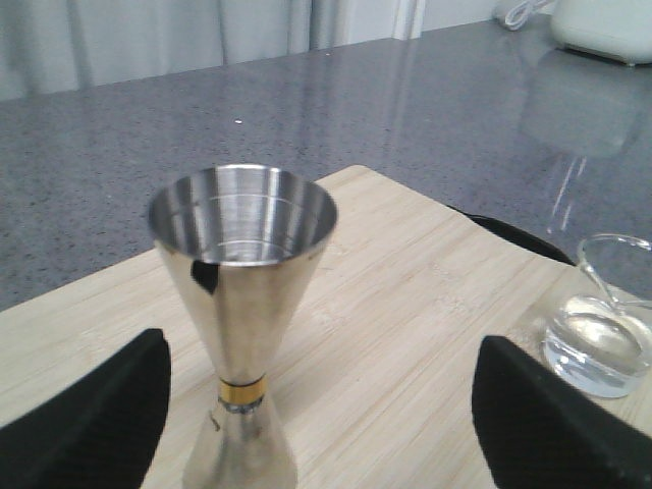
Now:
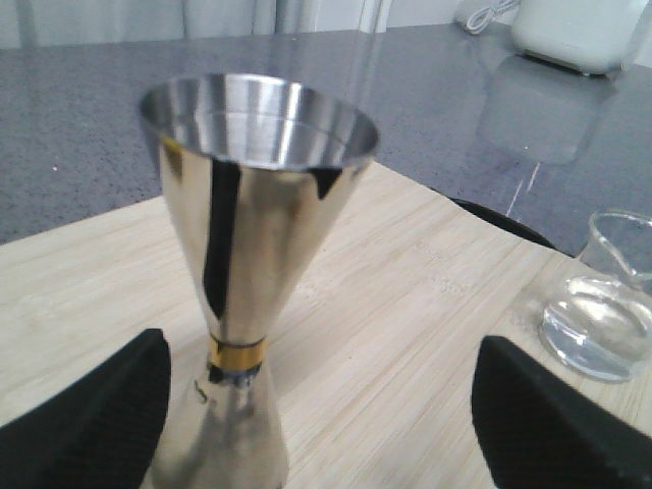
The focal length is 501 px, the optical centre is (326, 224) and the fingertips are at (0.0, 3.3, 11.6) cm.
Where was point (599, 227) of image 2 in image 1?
[591, 253]
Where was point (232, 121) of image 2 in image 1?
[224, 202]
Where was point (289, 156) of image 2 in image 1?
[273, 226]
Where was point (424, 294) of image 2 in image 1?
[432, 316]
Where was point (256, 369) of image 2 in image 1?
[258, 401]
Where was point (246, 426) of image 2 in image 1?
[253, 448]
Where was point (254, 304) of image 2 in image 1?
[249, 355]
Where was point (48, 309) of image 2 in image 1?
[100, 343]
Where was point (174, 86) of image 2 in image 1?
[172, 187]
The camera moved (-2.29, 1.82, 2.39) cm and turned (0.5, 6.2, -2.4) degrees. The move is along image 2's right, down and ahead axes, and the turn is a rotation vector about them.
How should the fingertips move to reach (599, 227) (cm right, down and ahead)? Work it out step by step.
Match in image 1: (591, 253)
Lens distortion: small
With the camera's turn undone = (591, 253) rotated by (-0.5, -6.2, 2.4) degrees = (524, 265)
Disparity in x = 524 - 599 = -75 px
Pixels from centre = 524 - 326 = 198 px
Depth = (focal length * move right - pixels from centre * move ahead) / disparity = (501 * (-2.29) - 198 * 2.39) / (-75) = (-1147.29 - 473.22) / (-75) = -1620.51 / (-75) = 21.6 cm
Right of the camera ≈ 11.6 cm
Down from the camera ≈ 0.2 cm
From the fingertips = (right, down, depth) - fingertips = (11.6, 0.2, 21.6) - (0.0, 3.3, 11.6) = (11.6, -3.1, 10.0) cm
Between the fingers? no
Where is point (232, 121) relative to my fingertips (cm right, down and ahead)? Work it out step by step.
Match in image 1: (224, 202)
Lens distortion: small
With the camera's turn undone = (224, 202) rotated by (-0.5, -6.2, 2.4) degrees = (167, 200)
Disparity in y = 200 - 121 = 79 px
Pixels from centre = 200 - 224 = -24 px
Depth = (focal length * move down - pixels from centre * move ahead) / disparity = (501 * 1.82 - (-24) * 2.39) / 79 = (911.82 - (-57.36)) / 79 = 969.18 / 79 = 12.3 cm
Right of the camera = (x - centre x) * depth / focal length = (232 - 326) * 12.3 / 501 = -2.3 cm
Down from the camera = (y - centre y) * depth / focal length = (121 - 224) * 12.3 / 501 = -2.5 cm
From the fingertips = (right, down, depth) - fingertips = (-2.3, -2.5, 12.3) - (0.0, 3.3, 11.6) = (-2.3, -5.8, 0.7) cm
Between the fingers? no
